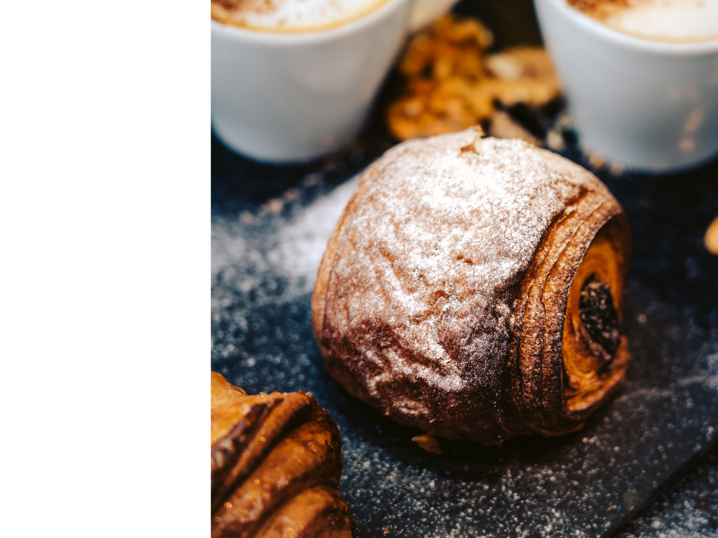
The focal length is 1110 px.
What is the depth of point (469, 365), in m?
0.293
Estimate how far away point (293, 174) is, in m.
0.389
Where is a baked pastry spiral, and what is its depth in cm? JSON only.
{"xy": [477, 289], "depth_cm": 29.0}
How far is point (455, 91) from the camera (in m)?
0.411
